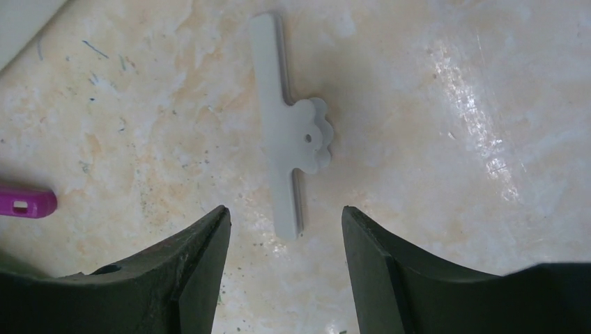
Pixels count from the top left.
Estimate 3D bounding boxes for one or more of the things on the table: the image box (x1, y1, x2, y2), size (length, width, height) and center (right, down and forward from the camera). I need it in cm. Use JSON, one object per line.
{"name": "white object", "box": [250, 13, 333, 240], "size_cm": [14.9, 4.6, 2.0], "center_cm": [-0.1, -1.9, 19.3]}

